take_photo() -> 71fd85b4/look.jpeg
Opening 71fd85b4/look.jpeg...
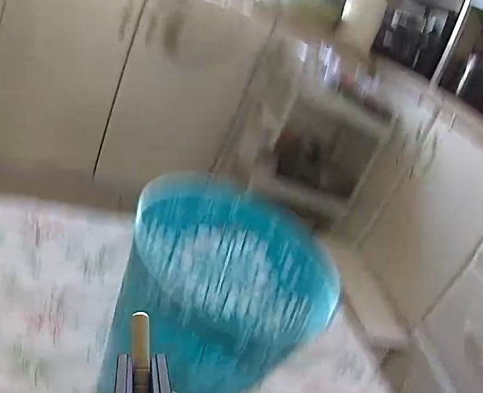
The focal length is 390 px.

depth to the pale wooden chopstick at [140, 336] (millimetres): 122
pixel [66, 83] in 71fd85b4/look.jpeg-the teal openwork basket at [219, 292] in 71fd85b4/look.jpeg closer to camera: teal openwork basket at [219, 292] in 71fd85b4/look.jpeg
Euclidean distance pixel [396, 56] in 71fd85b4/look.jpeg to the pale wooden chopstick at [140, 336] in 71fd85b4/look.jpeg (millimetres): 1490
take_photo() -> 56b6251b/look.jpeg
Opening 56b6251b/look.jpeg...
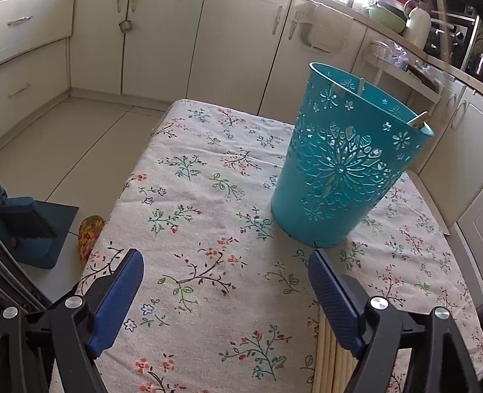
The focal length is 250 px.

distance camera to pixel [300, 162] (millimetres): 211
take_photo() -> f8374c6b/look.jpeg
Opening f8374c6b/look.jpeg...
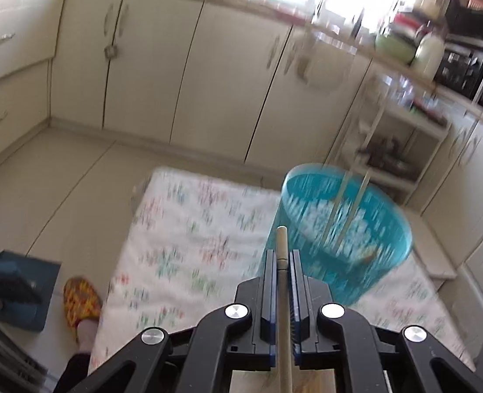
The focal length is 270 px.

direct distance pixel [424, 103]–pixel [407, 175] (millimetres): 311
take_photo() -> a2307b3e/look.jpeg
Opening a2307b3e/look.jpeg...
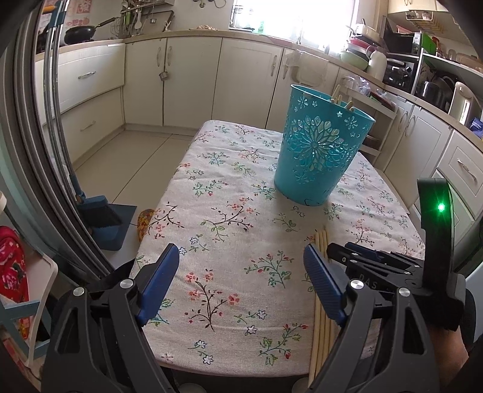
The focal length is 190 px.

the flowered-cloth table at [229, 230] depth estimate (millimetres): 215
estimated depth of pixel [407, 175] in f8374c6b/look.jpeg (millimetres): 954
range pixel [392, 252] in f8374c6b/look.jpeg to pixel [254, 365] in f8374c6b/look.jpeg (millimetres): 206
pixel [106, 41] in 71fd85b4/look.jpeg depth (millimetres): 977
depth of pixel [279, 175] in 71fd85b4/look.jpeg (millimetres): 1084
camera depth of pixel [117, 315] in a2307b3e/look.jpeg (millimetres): 48
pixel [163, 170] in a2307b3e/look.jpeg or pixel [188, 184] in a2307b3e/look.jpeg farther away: pixel [163, 170] in a2307b3e/look.jpeg
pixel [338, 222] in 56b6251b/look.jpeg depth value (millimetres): 218
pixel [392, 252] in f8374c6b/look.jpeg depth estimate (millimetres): 221
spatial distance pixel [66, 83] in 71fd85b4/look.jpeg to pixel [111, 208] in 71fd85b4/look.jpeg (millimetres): 427
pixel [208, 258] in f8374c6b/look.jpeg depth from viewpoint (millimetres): 337
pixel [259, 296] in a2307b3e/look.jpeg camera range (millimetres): 158
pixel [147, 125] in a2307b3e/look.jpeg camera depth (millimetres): 1227
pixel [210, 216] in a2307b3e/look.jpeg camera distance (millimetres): 226
